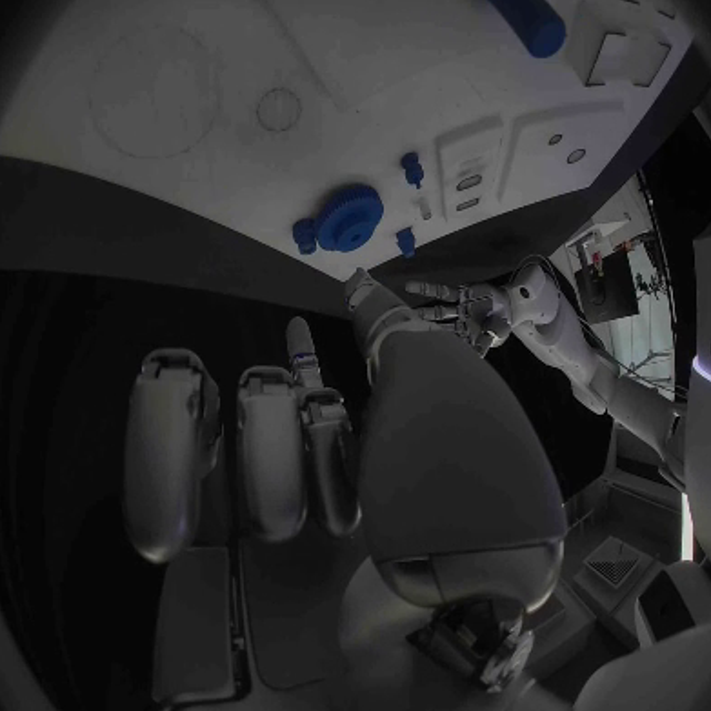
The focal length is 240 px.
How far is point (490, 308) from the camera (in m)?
0.355
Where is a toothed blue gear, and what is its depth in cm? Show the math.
Location: (350, 219)
Opposite edges: (321, 246), (375, 192)
Size in pixels = sqrt((375 - 321)^2 + (246 - 192)^2) = 76 px
Actual size ≈ 6.0 cm
Distance = focal length * actual size / size in pixels = 240 * 6.0 / 76 = 18.9 cm
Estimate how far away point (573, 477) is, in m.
1.022
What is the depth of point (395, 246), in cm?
29.9
